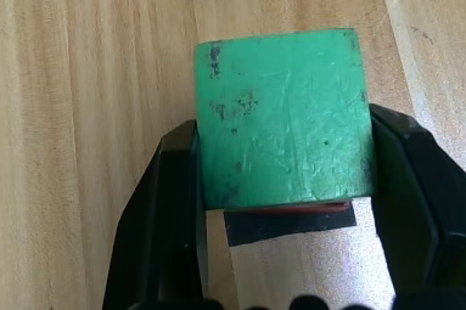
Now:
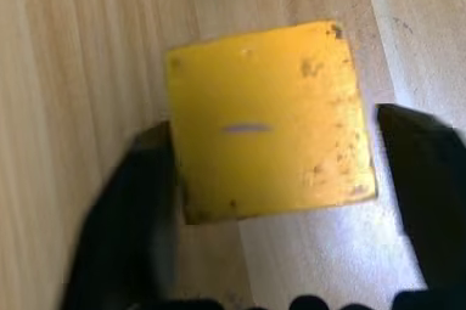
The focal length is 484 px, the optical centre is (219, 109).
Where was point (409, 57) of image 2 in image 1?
[429, 70]
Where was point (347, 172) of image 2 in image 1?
moved
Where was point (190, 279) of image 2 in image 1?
out of view
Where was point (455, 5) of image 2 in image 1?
out of view
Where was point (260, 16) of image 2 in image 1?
[265, 21]
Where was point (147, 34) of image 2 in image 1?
[141, 36]
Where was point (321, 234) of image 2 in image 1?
[327, 266]
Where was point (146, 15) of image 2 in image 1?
[141, 16]
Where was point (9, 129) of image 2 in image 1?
out of view
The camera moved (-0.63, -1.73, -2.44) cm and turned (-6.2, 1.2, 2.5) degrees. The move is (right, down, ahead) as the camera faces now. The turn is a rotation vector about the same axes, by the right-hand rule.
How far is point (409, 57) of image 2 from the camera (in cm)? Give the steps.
Match in image 1: (429, 70)
Lens distortion: small
With the camera's turn undone = (429, 70) rotated by (6.2, -1.2, -2.5) degrees = (417, 8)
Disparity in y = 8 - 57 = -49 px
Pixels from centre = 8 - 109 = -101 px
Depth = (focal length × move down - pixels from centre × move ahead) / disparity = (484 × (-1.73) - (-101) × (-2.44)) / (-49) = (-837.32 - 246.44) / (-49) = -1083.76 / (-49) = 22.1 cm
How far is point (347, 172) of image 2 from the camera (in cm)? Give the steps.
Match in image 1: it moved, so can't triangulate
Estimated depth ≈ 9.8 cm
